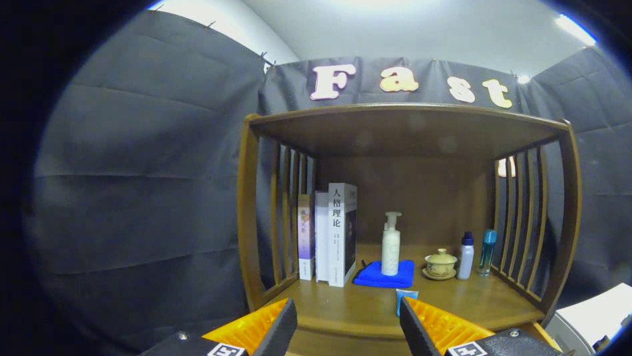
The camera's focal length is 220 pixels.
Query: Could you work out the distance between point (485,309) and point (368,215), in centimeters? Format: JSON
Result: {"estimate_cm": 43}
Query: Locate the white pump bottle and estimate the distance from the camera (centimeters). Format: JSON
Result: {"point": [390, 244], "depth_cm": 47}
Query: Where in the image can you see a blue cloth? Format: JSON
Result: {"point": [374, 277]}
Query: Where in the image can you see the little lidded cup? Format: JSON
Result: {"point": [440, 265]}
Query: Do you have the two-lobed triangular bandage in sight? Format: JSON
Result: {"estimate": false}
